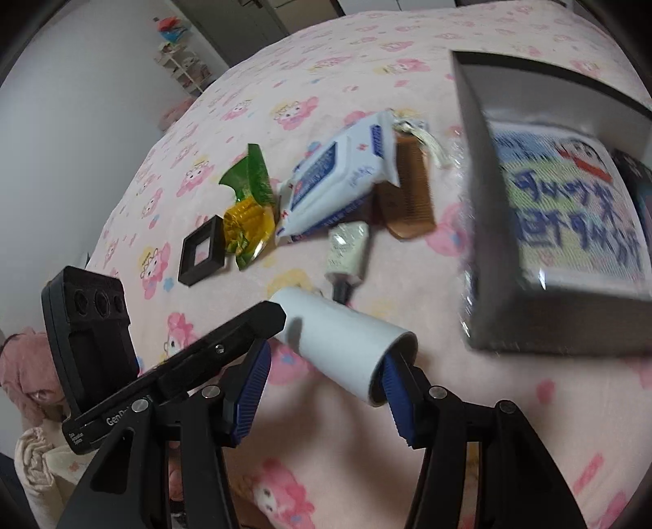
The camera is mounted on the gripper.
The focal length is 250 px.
* **viewer distance to the spot at (287, 392):** 7.1 in
* **viewer distance to the spot at (343, 320):** 4.9 in
* **viewer distance to the spot at (424, 132):** 8.4 in
* **viewer distance to the spot at (450, 178):** 7.8 in
